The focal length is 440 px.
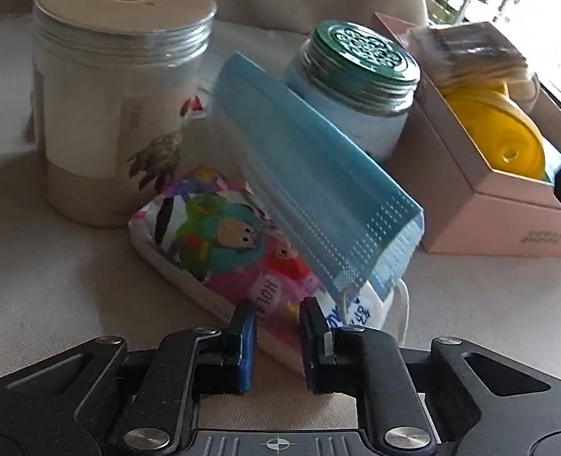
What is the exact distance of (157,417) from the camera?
2.62 inches

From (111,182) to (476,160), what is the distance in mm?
184

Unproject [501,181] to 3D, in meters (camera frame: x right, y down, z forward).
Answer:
(0.119, -0.023, 0.216)

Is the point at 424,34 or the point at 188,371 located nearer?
the point at 188,371

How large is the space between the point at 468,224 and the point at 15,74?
11.82 inches

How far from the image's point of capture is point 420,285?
0.24m

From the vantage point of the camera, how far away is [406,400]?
7.5cm

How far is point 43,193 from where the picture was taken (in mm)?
189

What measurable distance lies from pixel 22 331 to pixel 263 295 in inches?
3.85

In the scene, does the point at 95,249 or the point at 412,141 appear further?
the point at 412,141

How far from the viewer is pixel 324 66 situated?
21.6 centimetres

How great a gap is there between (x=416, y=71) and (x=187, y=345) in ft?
0.67

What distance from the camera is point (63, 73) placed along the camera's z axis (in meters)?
0.14

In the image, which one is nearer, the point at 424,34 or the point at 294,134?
the point at 294,134

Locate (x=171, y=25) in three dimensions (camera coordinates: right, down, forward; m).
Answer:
(-0.037, -0.069, 0.138)

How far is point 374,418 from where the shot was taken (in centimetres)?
7.0

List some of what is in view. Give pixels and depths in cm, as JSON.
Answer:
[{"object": "colourful tissue packet", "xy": [210, 239], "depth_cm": 17.4}, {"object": "blue face mask", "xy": [311, 169], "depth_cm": 17.1}, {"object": "tall jar", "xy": [116, 98], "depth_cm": 14.3}, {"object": "green-lidded jar", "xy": [358, 80], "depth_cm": 21.1}]

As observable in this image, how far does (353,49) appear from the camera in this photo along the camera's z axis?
216 millimetres
